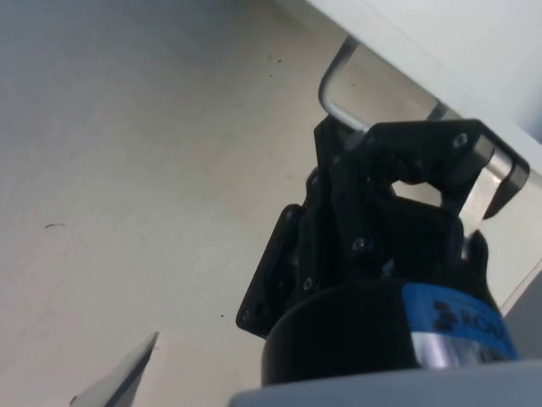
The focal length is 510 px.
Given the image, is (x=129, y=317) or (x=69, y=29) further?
(x=129, y=317)

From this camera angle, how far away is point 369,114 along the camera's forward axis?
55.9 centimetres

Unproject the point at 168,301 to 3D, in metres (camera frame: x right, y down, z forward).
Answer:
(-0.108, 0.092, 0.536)

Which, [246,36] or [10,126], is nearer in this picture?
[10,126]

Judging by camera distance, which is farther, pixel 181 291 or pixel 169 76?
pixel 181 291

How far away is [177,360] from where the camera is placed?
56.1cm

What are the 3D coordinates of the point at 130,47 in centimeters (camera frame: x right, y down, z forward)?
(-12.2, -14.2, 44.8)

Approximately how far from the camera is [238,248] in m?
0.55

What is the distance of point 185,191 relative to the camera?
19.96 inches

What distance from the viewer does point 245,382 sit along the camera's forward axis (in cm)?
60.7

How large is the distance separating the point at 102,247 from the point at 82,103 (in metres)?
0.14

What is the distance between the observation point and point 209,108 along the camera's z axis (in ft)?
1.61

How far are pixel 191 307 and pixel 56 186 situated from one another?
0.611 ft

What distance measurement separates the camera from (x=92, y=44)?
0.44 m

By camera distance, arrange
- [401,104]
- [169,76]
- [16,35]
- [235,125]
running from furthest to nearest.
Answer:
[401,104] → [235,125] → [169,76] → [16,35]

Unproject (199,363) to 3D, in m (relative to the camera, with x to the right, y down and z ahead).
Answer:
(-0.081, 0.167, 0.573)

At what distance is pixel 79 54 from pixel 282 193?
236 millimetres

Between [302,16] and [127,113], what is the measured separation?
0.622ft

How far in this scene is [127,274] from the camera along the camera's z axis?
50.9 centimetres

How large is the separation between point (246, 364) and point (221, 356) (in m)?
0.04

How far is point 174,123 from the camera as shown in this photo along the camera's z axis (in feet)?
1.58

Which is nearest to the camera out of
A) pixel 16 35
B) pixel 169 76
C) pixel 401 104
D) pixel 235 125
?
pixel 16 35

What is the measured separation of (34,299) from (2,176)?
0.389ft
